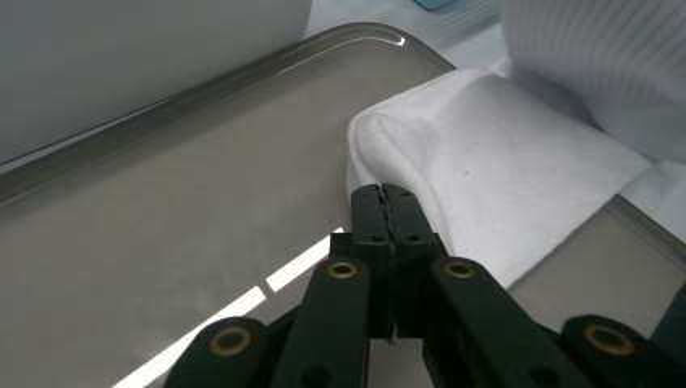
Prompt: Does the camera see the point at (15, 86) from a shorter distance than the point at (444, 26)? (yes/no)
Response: Yes

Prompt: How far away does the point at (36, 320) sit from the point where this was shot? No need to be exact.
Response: 10 centimetres

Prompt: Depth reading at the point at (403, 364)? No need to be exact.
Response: 11 centimetres

